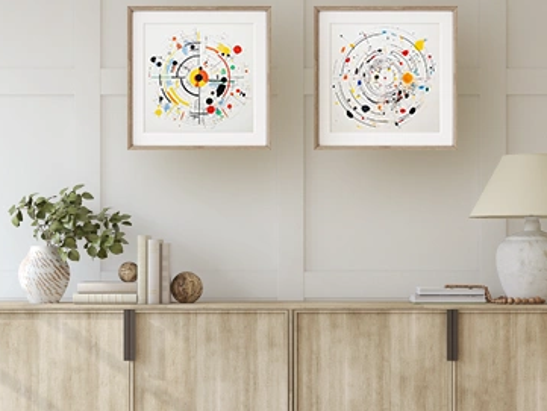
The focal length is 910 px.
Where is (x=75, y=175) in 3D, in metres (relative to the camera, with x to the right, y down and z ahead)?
(-0.78, -0.12, 3.58)

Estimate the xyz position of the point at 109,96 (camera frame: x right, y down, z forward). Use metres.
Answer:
(-0.64, -0.43, 3.60)

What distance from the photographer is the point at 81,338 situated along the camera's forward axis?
3.15m

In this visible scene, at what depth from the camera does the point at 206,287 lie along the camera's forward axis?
11.6 feet

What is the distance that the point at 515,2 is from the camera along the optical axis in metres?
3.57

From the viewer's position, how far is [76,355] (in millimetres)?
3147

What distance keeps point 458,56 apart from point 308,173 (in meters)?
0.74

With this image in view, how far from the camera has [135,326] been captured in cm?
315

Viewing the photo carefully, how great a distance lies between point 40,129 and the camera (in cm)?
360

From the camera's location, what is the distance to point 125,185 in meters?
3.58

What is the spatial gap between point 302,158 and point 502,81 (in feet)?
2.75

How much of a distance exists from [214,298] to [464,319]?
3.22 feet

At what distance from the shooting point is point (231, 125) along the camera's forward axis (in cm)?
345

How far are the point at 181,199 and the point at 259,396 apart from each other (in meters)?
0.87

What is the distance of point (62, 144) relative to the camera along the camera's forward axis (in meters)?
3.60

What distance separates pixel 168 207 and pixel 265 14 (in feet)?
2.72

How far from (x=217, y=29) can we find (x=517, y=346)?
1592 mm

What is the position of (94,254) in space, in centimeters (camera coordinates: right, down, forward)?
(-65, 18, 334)
